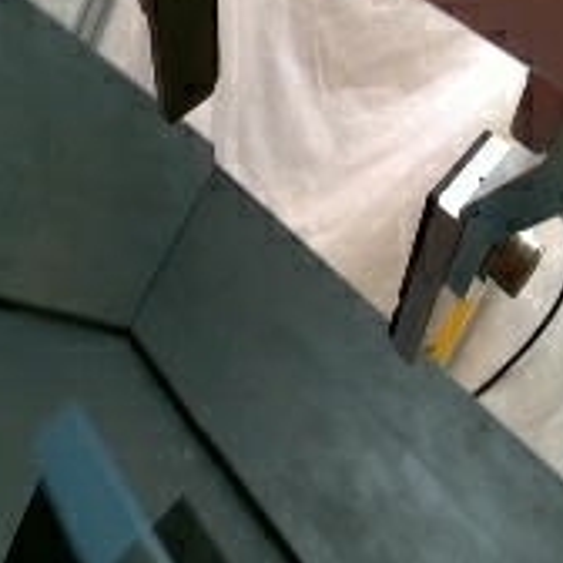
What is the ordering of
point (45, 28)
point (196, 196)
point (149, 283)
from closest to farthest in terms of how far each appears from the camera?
point (45, 28) → point (149, 283) → point (196, 196)

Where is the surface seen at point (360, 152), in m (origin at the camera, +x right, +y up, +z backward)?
(0.097, 0.120, -0.663)

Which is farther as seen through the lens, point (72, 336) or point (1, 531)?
point (72, 336)

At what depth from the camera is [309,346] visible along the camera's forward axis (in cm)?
49.9

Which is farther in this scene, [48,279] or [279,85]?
[279,85]

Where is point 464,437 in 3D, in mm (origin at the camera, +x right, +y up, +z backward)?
(155, -100, -450)

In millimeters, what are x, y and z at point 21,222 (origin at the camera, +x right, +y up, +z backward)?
(-210, 36, -415)

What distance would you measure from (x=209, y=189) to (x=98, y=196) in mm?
159

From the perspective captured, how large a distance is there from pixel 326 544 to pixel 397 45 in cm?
47.8

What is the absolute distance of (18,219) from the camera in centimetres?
41.3

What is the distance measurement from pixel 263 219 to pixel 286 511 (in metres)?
0.265

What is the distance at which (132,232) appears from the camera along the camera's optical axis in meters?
0.521

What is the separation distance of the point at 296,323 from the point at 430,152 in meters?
0.237

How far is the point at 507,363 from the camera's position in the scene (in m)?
0.556

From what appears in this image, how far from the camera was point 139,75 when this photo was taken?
0.950 m

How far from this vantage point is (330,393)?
0.470 metres

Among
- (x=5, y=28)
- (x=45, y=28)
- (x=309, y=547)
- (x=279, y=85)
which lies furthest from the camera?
(x=279, y=85)

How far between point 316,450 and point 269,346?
94mm

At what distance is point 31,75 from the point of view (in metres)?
0.439

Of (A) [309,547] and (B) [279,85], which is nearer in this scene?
(A) [309,547]

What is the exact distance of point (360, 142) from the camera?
66.6cm

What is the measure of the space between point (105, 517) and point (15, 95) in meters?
0.378

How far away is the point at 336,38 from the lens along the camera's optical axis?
0.721 metres
